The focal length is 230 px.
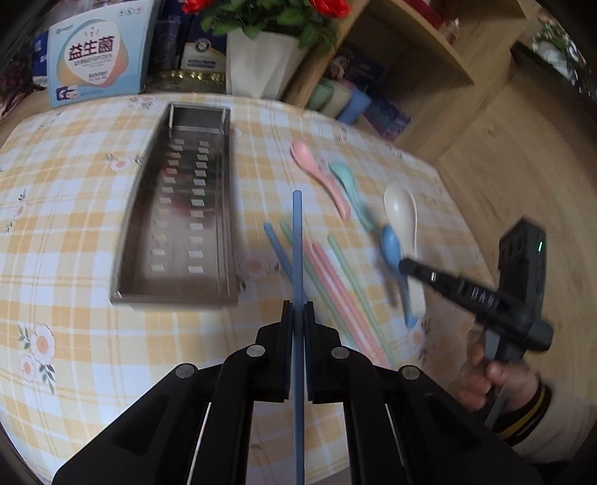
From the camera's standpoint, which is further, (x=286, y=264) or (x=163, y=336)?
(x=286, y=264)

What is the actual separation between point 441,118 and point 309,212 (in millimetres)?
584

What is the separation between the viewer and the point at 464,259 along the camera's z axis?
44.8 centimetres

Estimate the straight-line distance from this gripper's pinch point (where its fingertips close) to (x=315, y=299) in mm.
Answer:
107

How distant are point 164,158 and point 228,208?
5.39 inches

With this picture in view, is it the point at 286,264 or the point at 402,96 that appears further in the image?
the point at 402,96

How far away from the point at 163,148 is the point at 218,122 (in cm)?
9.6

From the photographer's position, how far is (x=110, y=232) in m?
0.17

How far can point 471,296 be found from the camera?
0.14m

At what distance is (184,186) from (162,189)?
2.6 centimetres

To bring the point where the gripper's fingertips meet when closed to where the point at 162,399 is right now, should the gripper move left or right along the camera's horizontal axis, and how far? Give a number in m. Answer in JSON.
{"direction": "left", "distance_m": 0.038}

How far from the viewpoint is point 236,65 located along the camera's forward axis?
1.082ft

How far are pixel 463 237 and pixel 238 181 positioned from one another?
57.7cm

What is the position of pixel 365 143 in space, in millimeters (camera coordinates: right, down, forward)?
(169, -257, 505)

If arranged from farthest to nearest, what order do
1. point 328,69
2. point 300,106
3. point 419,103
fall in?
point 419,103 > point 328,69 > point 300,106

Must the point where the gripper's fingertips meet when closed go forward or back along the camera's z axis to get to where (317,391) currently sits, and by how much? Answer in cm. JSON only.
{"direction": "back", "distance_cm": 7.2}

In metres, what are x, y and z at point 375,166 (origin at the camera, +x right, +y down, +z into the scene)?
(0.170, -0.175, 0.455)

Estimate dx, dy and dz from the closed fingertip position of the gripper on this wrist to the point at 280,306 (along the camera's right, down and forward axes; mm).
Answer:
(-16, 21, 84)

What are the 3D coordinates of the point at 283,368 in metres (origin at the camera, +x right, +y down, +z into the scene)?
(-0.004, 0.038, 0.066)

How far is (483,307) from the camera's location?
0.13 metres

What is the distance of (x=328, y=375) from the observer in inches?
2.56

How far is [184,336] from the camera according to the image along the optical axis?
0.17 m

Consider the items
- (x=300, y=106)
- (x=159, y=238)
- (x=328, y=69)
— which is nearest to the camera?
(x=159, y=238)

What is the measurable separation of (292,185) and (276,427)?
0.945ft

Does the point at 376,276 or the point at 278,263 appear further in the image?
the point at 376,276

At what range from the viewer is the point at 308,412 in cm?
17.0

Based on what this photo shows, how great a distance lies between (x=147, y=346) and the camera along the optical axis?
0.15 m
